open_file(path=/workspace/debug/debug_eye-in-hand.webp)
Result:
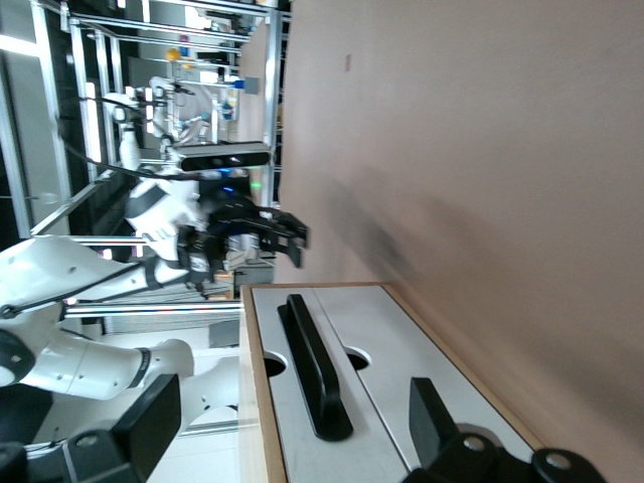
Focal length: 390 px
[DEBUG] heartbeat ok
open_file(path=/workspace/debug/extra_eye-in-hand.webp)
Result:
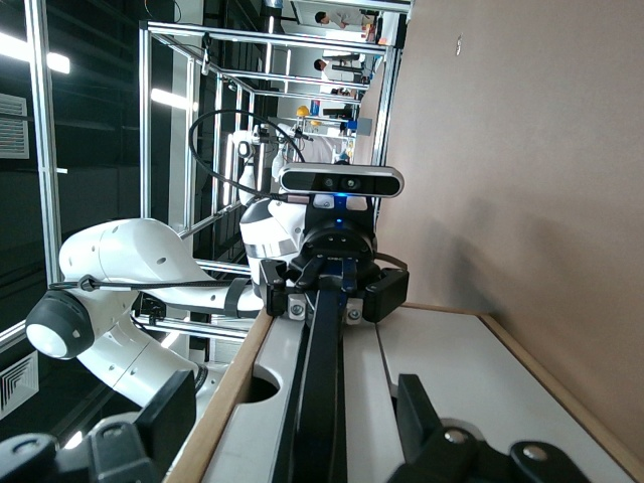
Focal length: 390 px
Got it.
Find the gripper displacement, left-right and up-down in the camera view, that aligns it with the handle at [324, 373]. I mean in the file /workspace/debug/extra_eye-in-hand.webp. right by 1.1 cm, then up by 0.6 cm
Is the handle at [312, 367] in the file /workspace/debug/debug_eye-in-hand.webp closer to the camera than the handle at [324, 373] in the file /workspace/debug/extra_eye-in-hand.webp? no
